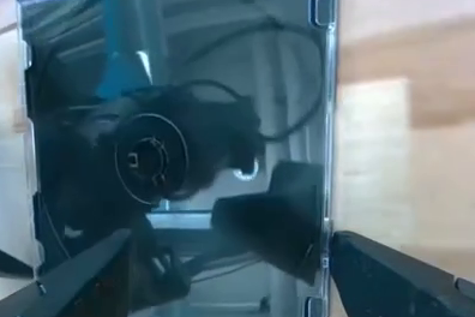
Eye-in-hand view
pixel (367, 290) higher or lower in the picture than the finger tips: Lower.
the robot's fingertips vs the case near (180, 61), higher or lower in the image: Lower.
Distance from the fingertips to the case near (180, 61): 64 millimetres.
